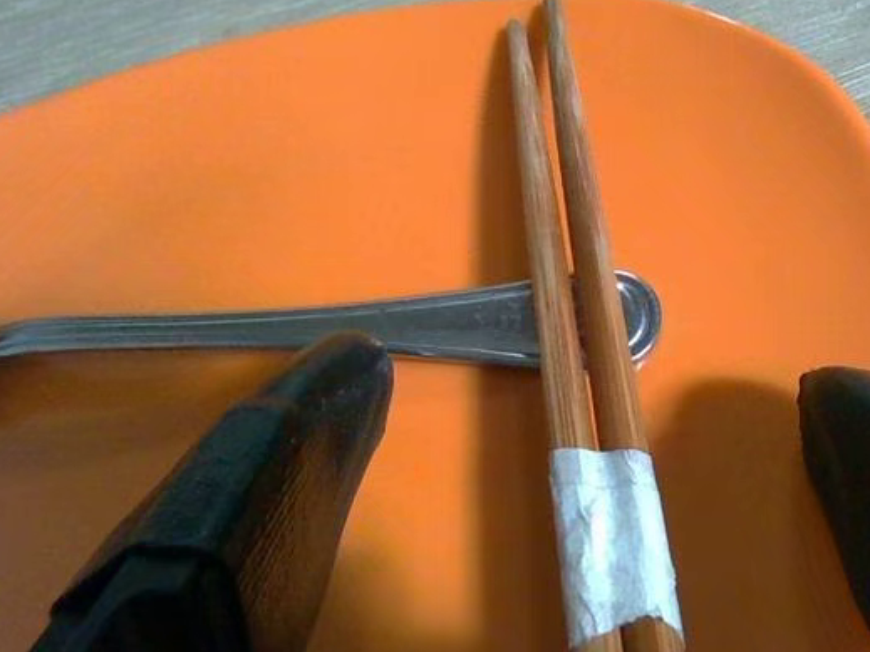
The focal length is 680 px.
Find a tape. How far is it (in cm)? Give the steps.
Location: (614, 538)
Edges: (604, 452), (624, 625)
Size in the image = sqrt((624 - 604)**2 + (625 - 452)**2) = 174 px
Physical size ~ 2.1 cm
Depth = focal length * physical size / size in the image = 680 * 2.1 / 174 = 8.2 cm
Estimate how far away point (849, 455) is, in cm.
8.5
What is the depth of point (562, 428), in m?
0.091
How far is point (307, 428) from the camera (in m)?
0.075
